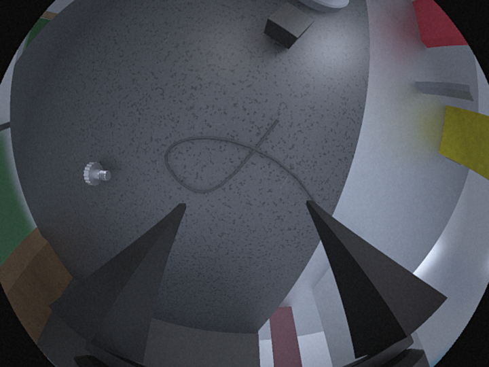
### How far forward must the end effector still travel before its fingertips draw even with the block located at 287,24? Reply in plain English.
It's 2.5 inches.

### How far forward must the end effector still travel before its fingertips draw even with the bolt located at 96,174? Reply in plain English.
It's 2.8 inches.

### How far forward must the end effector still travel before its fingertips draw even with the point at 132,166? Reply in plain English.
It's 3.8 inches.

### How far forward must the end effector still travel before its fingertips draw even with the point at 282,69? Reply in plain English.
It's 3.9 inches.

### How far forward must the end effector still travel before its fingertips draw even with the point at 118,68? Reply in plain English.
It's 3.9 inches.

### To center the gripper on the point at 118,68, go left or right? Reply in plain English.
Left!

### Gripper vs the block located at 287,24 in the camera picture: move up or move down to point straight at it? Reply in plain English.
Go up.

